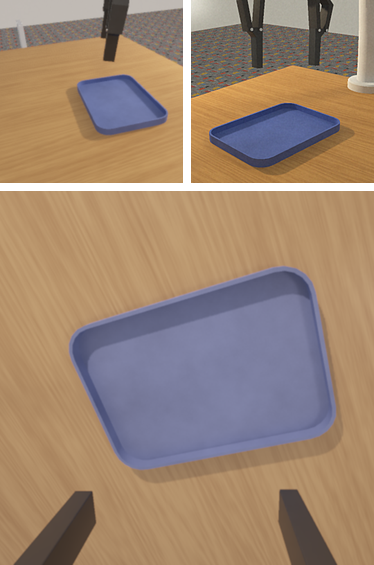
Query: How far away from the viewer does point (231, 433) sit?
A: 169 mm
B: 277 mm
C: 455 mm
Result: B: 277 mm
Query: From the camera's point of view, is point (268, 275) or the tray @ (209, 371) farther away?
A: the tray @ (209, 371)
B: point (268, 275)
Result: A: the tray @ (209, 371)
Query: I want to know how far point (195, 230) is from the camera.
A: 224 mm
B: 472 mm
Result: A: 224 mm
